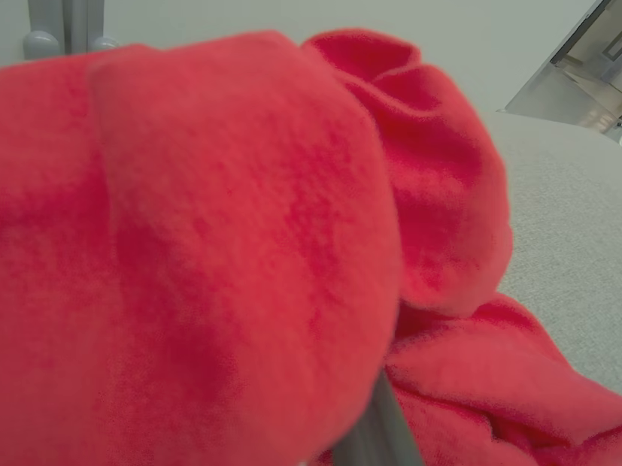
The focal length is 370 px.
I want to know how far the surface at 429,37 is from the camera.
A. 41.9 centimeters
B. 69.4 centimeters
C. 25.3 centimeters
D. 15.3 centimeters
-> B. 69.4 centimeters
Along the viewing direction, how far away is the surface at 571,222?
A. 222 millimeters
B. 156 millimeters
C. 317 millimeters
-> C. 317 millimeters
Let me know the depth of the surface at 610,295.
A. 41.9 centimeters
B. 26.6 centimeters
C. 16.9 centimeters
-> B. 26.6 centimeters
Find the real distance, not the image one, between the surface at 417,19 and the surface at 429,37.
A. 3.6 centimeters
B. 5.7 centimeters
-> B. 5.7 centimeters
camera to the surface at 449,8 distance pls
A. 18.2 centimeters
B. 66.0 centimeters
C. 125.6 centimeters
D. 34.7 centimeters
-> B. 66.0 centimeters
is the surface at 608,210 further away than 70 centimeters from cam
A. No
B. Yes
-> A. No
